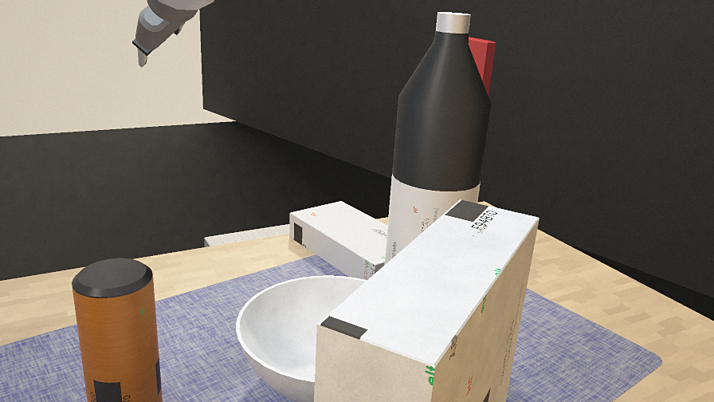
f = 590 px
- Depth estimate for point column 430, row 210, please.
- Roughly 55.7 cm
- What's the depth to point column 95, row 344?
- Roughly 40.5 cm
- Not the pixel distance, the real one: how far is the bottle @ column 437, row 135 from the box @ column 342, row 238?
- Roughly 23.6 cm
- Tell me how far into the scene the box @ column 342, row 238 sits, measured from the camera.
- Roughly 72.2 cm
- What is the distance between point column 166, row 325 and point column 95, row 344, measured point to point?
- Roughly 18.9 cm
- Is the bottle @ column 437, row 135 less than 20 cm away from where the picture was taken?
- No
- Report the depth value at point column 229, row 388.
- Roughly 50.8 cm
